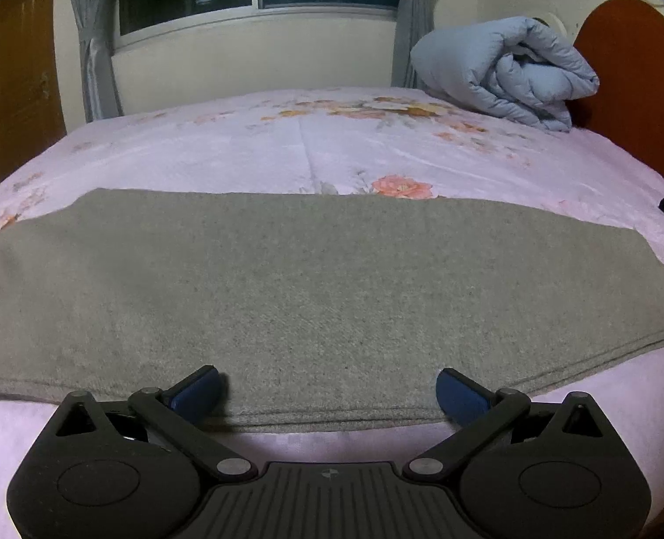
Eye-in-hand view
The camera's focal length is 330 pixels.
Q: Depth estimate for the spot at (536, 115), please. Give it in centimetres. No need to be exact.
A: 81 centimetres
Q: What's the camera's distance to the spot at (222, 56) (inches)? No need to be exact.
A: 56 inches
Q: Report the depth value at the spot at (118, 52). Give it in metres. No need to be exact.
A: 1.26 metres
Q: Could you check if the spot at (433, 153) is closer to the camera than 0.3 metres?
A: Nope
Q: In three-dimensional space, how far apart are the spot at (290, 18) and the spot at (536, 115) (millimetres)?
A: 1332 millimetres
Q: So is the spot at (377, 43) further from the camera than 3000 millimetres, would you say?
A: Nope
